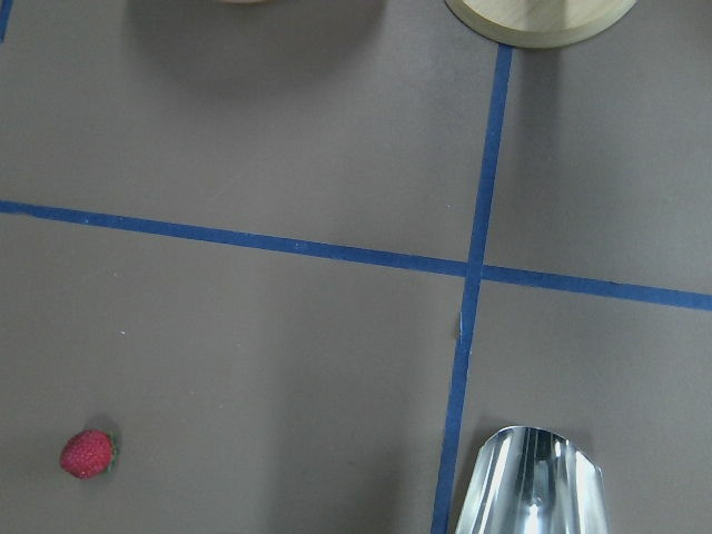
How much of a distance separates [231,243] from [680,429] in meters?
0.31

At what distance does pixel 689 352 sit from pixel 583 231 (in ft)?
0.32

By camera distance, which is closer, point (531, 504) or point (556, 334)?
point (531, 504)

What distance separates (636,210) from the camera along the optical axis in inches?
12.93

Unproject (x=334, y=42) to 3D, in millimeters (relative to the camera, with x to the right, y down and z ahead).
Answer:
(-17, -160, 371)

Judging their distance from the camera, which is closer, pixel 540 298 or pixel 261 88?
pixel 540 298

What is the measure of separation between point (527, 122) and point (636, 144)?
0.229ft

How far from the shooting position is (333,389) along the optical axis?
346 millimetres

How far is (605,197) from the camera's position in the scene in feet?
1.09

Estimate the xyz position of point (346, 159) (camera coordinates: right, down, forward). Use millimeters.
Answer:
(-8, -74, 361)

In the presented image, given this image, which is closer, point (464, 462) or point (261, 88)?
point (464, 462)

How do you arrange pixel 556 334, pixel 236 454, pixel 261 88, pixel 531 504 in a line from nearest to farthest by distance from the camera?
1. pixel 531 504
2. pixel 556 334
3. pixel 236 454
4. pixel 261 88

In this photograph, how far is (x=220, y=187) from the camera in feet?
1.22

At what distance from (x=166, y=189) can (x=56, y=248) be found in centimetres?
9.7

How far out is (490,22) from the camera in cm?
34.4

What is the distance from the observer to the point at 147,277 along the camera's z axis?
374mm

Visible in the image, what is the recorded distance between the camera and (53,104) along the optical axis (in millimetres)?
400

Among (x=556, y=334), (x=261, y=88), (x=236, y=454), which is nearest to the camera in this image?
(x=556, y=334)

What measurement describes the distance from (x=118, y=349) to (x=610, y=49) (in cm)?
39.9

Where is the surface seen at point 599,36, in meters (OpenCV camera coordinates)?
(0.161, -0.153, 0.343)

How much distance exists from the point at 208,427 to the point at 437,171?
0.776ft

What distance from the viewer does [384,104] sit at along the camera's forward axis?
1.183ft

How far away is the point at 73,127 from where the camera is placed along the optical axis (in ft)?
1.30
